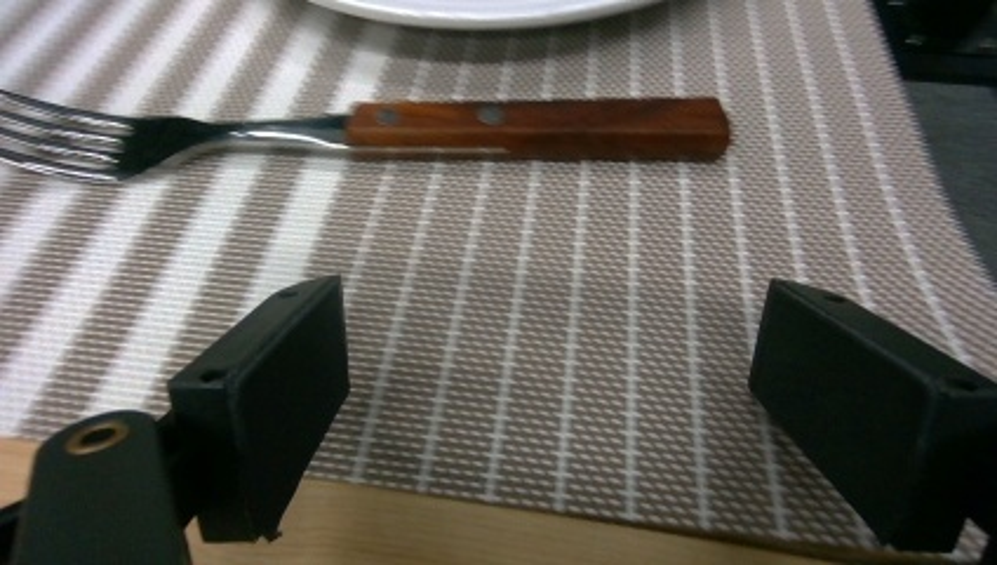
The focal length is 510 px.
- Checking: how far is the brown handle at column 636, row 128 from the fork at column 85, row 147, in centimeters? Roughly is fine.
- 15cm.
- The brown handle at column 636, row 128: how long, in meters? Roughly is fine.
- 0.10m.
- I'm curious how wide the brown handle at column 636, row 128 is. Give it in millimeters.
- 14mm.
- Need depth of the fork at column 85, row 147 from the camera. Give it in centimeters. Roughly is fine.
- 14cm.
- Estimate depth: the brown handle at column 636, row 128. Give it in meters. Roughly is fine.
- 0.13m.
